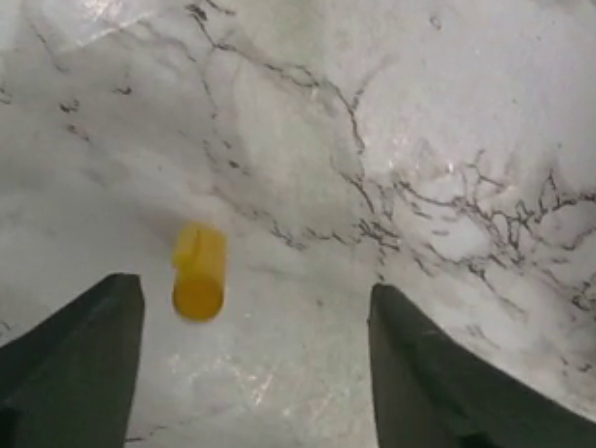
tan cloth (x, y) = no tan cloth visible
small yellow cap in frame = yes
